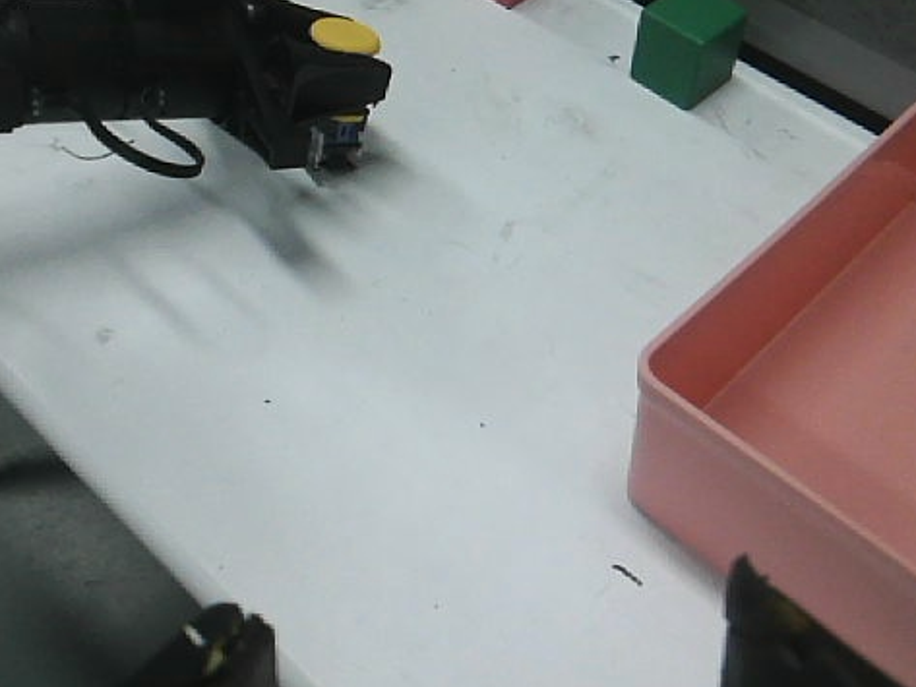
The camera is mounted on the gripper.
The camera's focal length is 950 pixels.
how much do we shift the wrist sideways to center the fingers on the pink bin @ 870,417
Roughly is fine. It comes to 19 centimetres to the right.
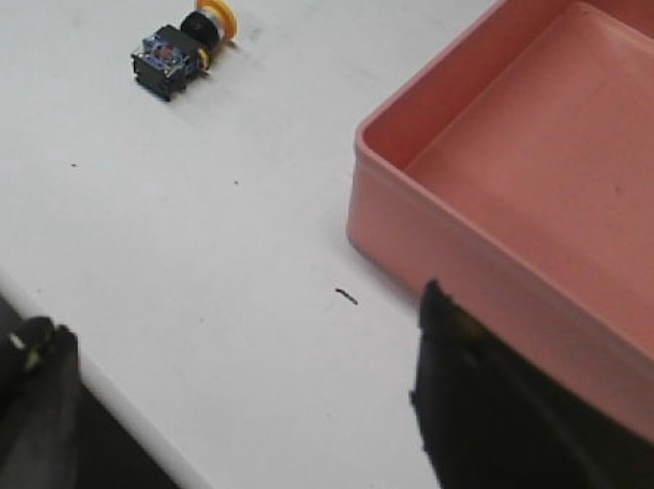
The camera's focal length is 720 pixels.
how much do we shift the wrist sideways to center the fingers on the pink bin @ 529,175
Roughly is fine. It comes to 19 centimetres to the right.
